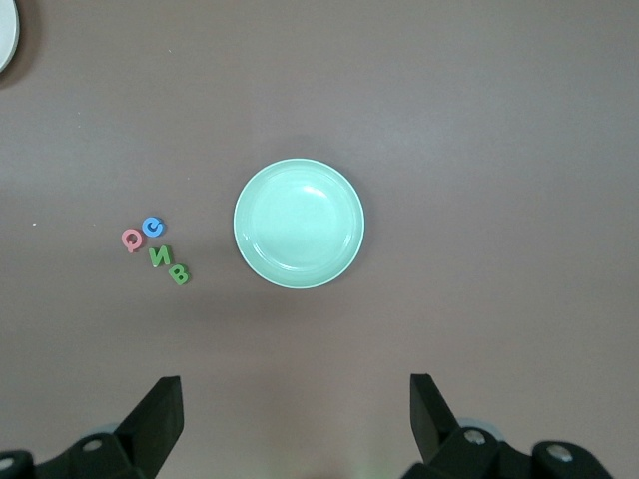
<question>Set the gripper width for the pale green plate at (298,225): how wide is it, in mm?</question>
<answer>About 198 millimeters across.</answer>
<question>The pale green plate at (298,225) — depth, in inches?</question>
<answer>Roughly 23.8 inches from the viewpoint.</answer>
